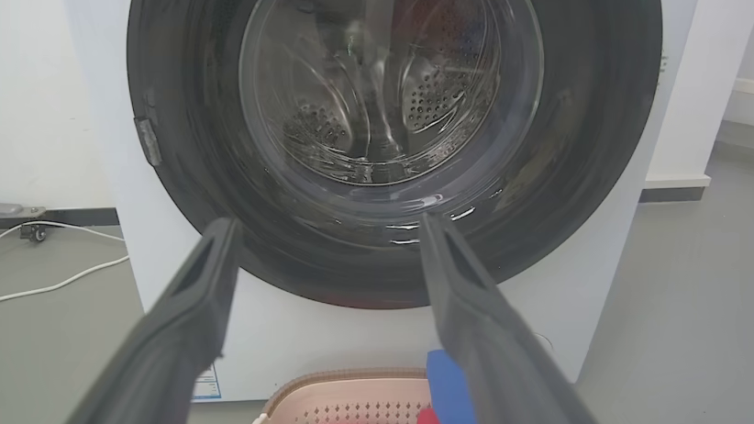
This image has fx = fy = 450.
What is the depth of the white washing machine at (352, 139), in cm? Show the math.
Real size ~ 59.7 cm
Opposite edges: (101, 139), (655, 139)
Size in pixels = 655 - 101 = 554 px
Depth = focal length * real size / size in pixels = 450 * 59.7 / 554 = 48.5 cm
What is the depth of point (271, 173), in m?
0.494
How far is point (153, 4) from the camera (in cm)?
38.3
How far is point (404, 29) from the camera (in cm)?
46.0
